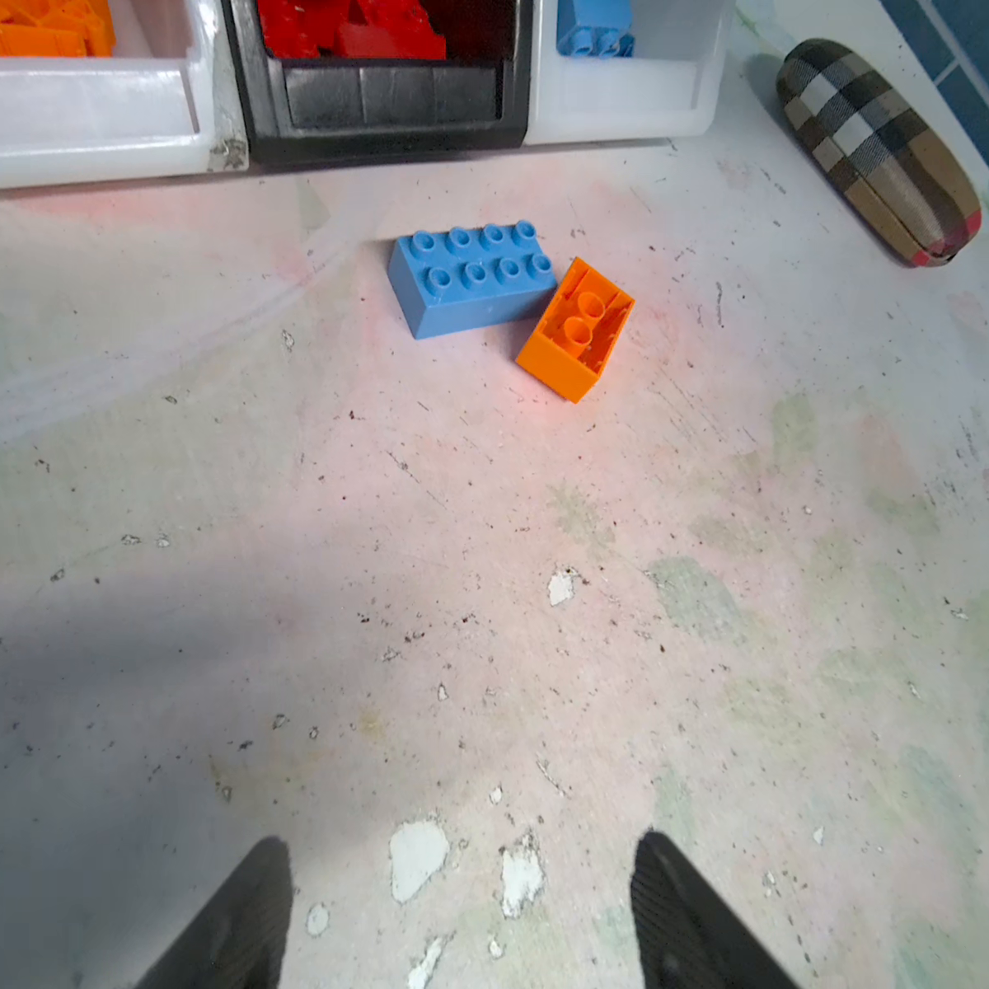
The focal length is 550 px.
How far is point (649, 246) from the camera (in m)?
0.292
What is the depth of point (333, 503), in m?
0.195
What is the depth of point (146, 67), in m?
0.172
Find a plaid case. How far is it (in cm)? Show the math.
Location: (871, 142)
Edges: (788, 53), (963, 245)
Size in pixels = √((963 − 788)² + (245 − 53)²) = 260 px
Actual size ≈ 15.8 cm
Distance = focal length × actual size / size in pixels = 550 × 15.8 / 260 = 33.4 cm
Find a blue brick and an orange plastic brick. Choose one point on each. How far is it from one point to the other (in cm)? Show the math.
Blue brick: pixel (471, 279), depth ≈ 21.5 cm
Orange plastic brick: pixel (569, 348), depth ≈ 22.7 cm
Offset across the image ≈ 4.6 cm
Depth offset = 22.7 − 21.5 = 1.2 cm
Total distance = √(offset across the image² + depth offset²) = √(4.6² + 1.2²) = 4.8 cm
